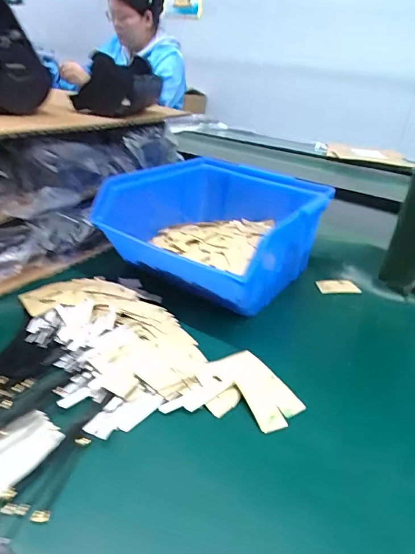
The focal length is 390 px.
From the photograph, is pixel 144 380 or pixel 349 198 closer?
pixel 144 380

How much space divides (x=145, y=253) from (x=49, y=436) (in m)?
0.121

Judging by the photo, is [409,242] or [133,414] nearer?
[133,414]

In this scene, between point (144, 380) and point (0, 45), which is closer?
point (144, 380)

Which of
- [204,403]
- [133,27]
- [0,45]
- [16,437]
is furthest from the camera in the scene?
[133,27]

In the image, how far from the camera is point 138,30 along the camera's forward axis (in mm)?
1477

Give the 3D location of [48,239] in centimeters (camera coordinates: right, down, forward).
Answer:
(-10.8, -2.6, 26.5)

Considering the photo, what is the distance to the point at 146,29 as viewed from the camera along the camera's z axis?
147.6cm

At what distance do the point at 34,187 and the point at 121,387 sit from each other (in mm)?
142

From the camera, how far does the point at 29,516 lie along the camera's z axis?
130 mm

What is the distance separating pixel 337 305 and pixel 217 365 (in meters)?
0.134

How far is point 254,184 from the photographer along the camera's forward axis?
1.075 feet

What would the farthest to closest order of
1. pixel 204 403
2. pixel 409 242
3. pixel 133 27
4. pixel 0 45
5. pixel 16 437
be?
pixel 133 27, pixel 409 242, pixel 0 45, pixel 204 403, pixel 16 437

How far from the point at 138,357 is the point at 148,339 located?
15mm

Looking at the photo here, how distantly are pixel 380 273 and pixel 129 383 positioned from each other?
0.208 meters

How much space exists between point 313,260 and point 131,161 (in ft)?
0.545

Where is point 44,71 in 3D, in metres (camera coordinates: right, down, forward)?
(-0.108, -0.135, 0.258)

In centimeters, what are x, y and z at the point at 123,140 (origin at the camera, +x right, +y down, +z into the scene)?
(-6.3, -10.2, 29.2)

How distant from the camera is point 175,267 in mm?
236

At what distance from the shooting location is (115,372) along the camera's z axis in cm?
18.6

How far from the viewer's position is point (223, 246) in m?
0.271

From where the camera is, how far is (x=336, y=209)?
2.102 ft

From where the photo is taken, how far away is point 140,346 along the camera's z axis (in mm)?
202
